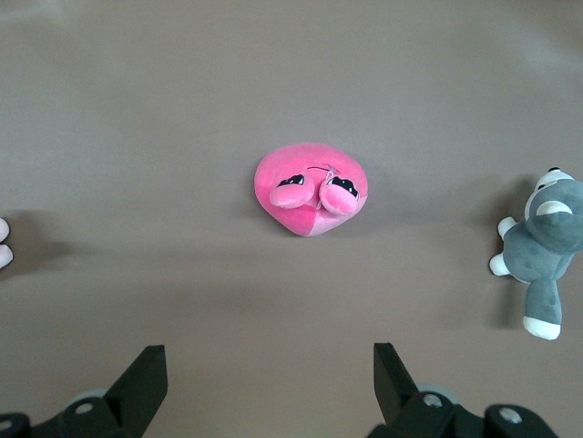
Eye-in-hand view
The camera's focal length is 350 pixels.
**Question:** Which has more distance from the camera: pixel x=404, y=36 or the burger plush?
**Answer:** I'd need a view that shows the burger plush, and this one doesn't.

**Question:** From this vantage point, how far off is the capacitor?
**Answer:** This photo doesn't show any capacitor.

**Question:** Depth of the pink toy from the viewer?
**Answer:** approx. 46.5 cm

